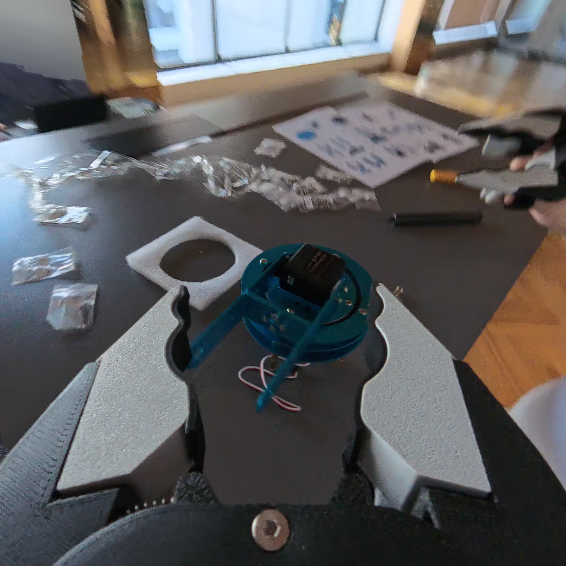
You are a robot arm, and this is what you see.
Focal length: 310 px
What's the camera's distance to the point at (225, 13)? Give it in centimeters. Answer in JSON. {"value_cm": 382.9}
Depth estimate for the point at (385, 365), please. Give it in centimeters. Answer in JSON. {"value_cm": 8.5}
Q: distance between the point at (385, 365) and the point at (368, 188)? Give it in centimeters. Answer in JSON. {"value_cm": 53.9}
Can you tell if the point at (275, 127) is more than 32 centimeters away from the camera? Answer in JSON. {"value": true}
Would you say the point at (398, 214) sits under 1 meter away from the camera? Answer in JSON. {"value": true}
